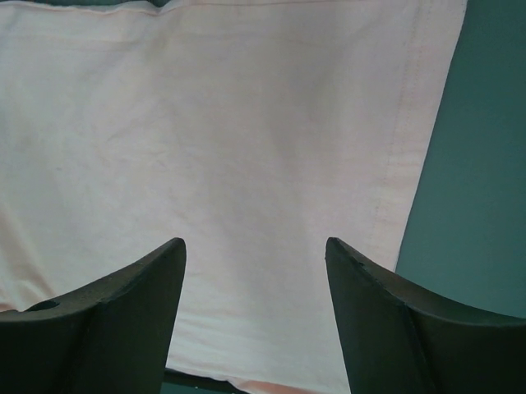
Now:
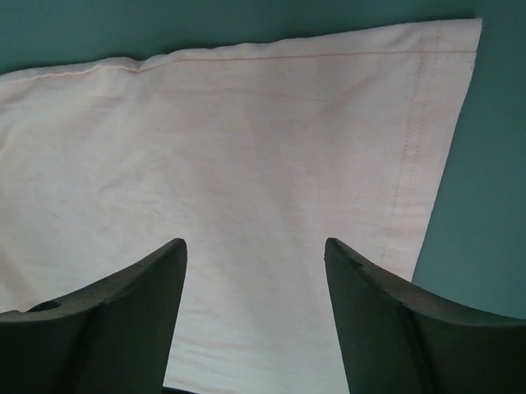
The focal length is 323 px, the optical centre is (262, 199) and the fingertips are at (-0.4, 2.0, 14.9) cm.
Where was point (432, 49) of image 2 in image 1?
out of view
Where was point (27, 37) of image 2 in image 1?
out of view
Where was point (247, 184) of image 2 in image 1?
[252, 132]
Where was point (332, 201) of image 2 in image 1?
[331, 150]
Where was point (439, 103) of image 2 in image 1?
[432, 49]
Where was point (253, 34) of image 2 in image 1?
out of view
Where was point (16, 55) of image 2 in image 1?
out of view
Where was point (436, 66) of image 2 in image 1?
[432, 10]
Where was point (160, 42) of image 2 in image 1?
out of view
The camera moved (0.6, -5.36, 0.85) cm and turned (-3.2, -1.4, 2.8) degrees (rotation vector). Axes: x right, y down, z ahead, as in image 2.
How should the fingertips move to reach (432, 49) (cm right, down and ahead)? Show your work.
Same point in image 1: out of view, so can't triangulate
Depth by eye ≈ 16.4 cm
Right of the camera = (x − centre x) × depth ÷ focal length = (432 − 262) × 16.4 ÷ 323 = 8.6 cm
Down from the camera = (y − centre y) × depth ÷ focal length = (49 − 199) × 16.4 ÷ 323 = -7.6 cm
From the fingertips = (right, down, depth) − fingertips = (8.6, -7.6, 16.4) − (-0.4, 2.0, 14.9) = (9.0, -9.6, 1.5) cm
Between the fingers? no
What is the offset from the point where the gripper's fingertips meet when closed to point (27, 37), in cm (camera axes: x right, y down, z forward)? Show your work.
Same point in image 1: out of view, so can't triangulate
Depth by eye ≈ 21.6 cm
Right of the camera ≈ -16.0 cm
Down from the camera ≈ -11.0 cm
From the fingertips = (right, down, depth) − fingertips = (-16.0, -11.0, 21.6) − (-0.4, 2.0, 14.9) = (-15.6, -13.0, 6.7) cm
Between the fingers? no
